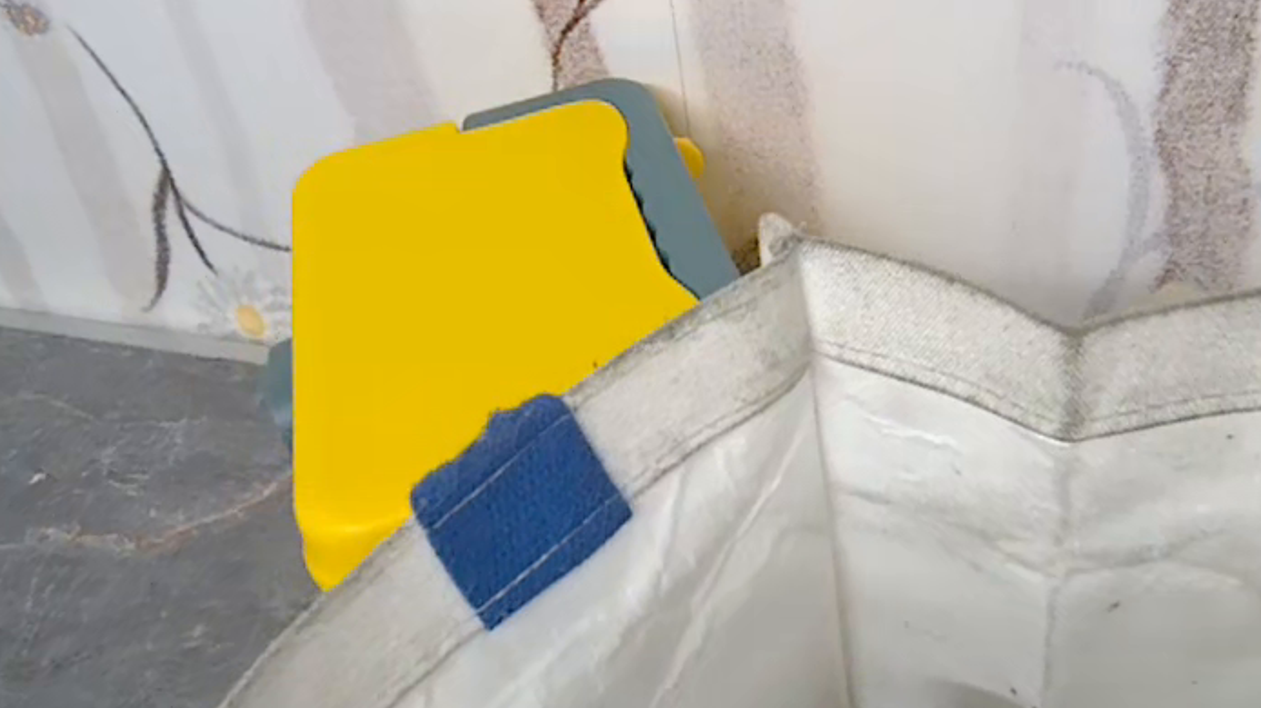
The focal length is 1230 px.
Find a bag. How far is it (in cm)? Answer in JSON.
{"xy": [1092, 472], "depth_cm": 26.5}
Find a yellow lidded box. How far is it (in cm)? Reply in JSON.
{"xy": [466, 318], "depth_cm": 42.9}
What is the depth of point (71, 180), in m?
0.692
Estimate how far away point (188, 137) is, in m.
0.646
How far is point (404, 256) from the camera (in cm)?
45.9
